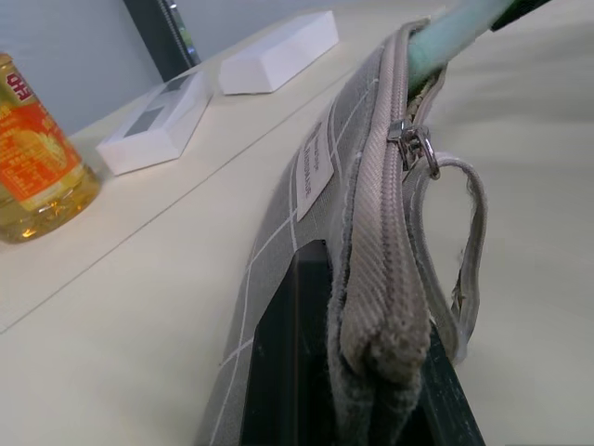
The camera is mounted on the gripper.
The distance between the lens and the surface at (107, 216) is 30 centimeters.
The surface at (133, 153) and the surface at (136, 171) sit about 2 centimeters from each other.
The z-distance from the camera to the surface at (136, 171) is 35 centimeters.
